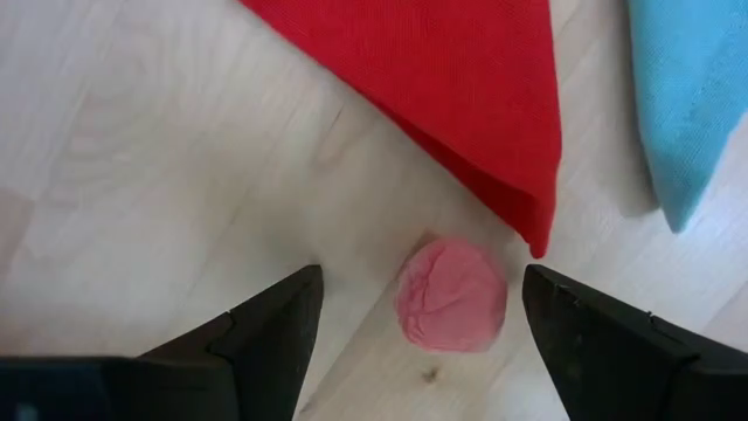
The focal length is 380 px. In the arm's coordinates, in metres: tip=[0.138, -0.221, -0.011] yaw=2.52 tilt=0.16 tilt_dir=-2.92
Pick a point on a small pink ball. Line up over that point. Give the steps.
Small pink ball: pixel (450, 295)
Spot straight below the gripper: (412, 280)
Error right in the image ~ 0.006 m
Error up in the image ~ 0.003 m
Image right, in the arm's axes = (cos(yaw), sin(yaw)) = (cos(2.52), sin(2.52)) = (-0.813, 0.582)
Image up, in the arm's axes = (-sin(yaw), cos(yaw)) = (-0.582, -0.813)
Move = error right * image right + error up * image up = 0.006 * (-0.813, 0.582) + 0.003 * (-0.582, -0.813) = (-0.007, 0.001) m
New position = tip + move = (0.138, -0.221) + (-0.007, 0.001) = (0.131, -0.220) m
Distance to move = sqrt((-0.007)**2 + 0.001**2) = 0.007 m
Lined up before moving (within 0.02 m)? 0.007 < 0.02, so yes
